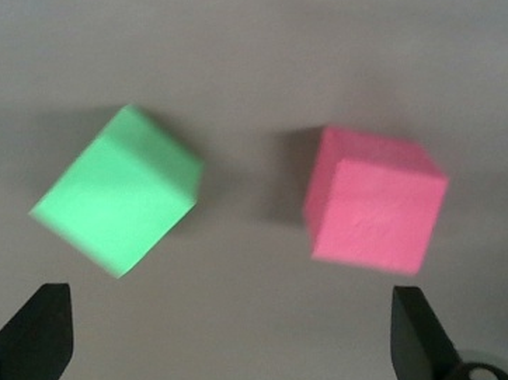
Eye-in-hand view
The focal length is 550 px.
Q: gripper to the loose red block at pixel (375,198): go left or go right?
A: Easy: right.
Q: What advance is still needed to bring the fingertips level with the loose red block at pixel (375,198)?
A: Looks like 13.2 centimeters.
